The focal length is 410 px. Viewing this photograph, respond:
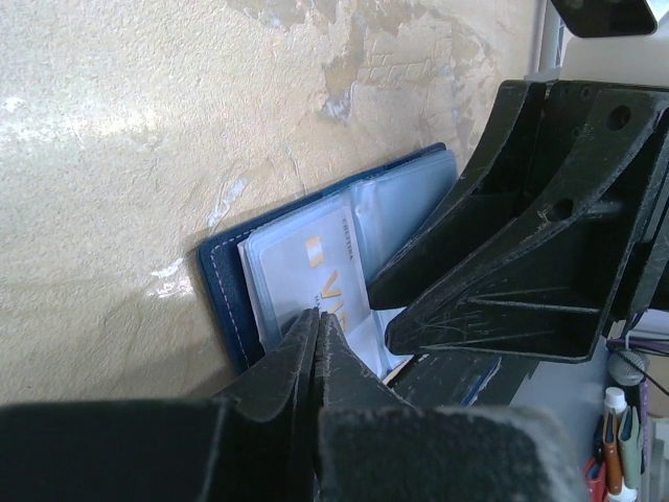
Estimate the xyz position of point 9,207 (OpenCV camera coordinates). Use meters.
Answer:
(-0.077, -0.011, 0.094)

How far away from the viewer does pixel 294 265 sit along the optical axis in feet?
0.478

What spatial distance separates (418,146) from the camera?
0.734 feet

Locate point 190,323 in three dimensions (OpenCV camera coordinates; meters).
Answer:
(-0.048, 0.022, 0.129)

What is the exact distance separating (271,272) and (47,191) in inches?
2.59

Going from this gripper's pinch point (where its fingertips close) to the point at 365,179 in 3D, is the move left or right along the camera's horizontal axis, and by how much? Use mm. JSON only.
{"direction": "right", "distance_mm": 19}

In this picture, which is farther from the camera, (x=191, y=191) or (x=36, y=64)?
(x=191, y=191)

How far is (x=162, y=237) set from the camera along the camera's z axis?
4.76 inches

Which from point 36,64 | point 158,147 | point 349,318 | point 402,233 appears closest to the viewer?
point 36,64

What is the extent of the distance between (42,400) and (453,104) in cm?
24.6

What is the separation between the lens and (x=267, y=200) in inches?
5.86

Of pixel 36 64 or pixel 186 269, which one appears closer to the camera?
pixel 36 64

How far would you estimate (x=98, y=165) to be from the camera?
0.107m

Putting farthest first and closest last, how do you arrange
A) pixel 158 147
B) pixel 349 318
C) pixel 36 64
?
pixel 349 318, pixel 158 147, pixel 36 64

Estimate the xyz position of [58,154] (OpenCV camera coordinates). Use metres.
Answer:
(-0.070, -0.025, 0.100)

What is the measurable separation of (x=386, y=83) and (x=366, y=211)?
0.070 meters

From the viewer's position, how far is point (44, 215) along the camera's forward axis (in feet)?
0.324

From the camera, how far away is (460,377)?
271 mm

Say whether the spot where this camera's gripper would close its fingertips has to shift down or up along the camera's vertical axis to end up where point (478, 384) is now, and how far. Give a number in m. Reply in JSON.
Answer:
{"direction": "down", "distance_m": 0.068}

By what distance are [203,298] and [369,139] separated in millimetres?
107

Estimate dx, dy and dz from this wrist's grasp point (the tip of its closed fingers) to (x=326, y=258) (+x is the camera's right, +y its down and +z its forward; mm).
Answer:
(2, -23, 11)

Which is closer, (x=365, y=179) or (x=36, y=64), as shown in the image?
(x=36, y=64)

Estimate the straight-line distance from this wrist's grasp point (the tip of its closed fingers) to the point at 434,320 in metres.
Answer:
0.044

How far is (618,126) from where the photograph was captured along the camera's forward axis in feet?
0.426

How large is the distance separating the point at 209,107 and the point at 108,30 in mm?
33

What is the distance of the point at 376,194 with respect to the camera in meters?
0.179

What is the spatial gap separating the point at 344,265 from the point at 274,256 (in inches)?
1.50
